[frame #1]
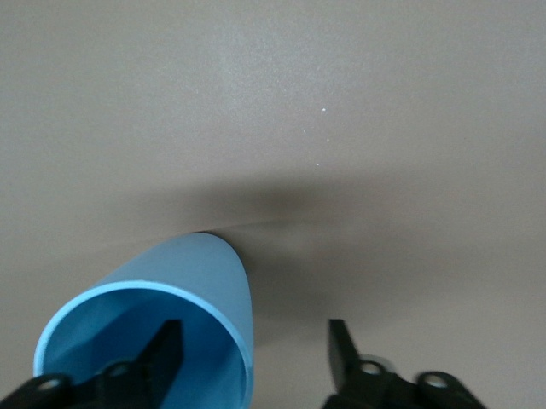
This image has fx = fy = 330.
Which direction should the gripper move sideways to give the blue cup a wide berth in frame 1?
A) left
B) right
B) right
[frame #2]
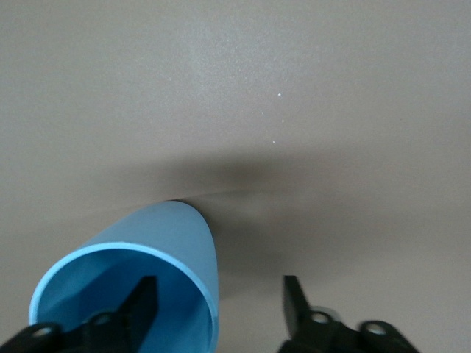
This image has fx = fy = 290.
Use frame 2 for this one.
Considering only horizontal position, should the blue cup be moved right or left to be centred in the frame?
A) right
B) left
A) right
